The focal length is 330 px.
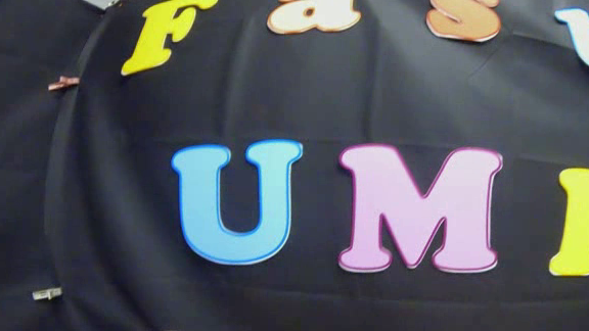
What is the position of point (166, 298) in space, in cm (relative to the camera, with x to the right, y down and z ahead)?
(-35.5, 35.9, 76.5)

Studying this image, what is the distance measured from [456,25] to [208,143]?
2.172 ft

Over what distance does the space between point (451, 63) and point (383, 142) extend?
0.873 feet

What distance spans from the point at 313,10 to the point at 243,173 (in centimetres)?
48.7

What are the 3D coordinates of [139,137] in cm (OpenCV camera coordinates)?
(-41.8, -10.8, 83.1)

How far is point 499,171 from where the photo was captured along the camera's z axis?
621mm

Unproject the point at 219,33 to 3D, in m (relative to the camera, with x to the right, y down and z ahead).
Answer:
(-0.220, -0.406, 0.811)

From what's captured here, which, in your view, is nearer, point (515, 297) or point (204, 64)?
point (515, 297)

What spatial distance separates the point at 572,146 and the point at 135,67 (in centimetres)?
116.1

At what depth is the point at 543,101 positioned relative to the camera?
0.610 m

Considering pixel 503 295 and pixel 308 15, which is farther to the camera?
pixel 308 15

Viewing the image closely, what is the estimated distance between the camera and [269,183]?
74.0 cm

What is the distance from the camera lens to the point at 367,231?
0.680 m

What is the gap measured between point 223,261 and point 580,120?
36.86 inches

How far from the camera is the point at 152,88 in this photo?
2.750 ft

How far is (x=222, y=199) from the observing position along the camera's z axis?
0.764 m

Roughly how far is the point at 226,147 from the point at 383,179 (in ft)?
1.195

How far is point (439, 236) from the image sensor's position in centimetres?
64.5

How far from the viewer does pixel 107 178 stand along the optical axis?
2.665 feet

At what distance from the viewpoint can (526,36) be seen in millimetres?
635
